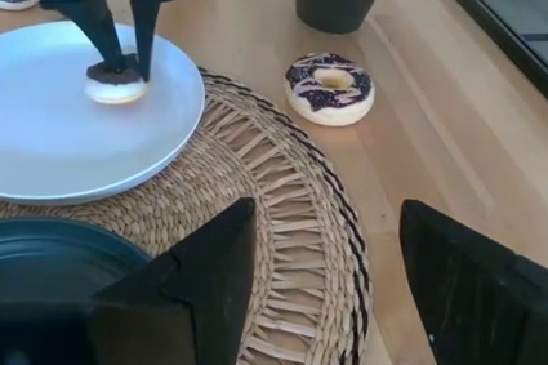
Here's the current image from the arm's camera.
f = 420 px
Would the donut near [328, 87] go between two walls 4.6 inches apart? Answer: yes
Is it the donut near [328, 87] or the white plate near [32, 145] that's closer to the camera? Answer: white plate
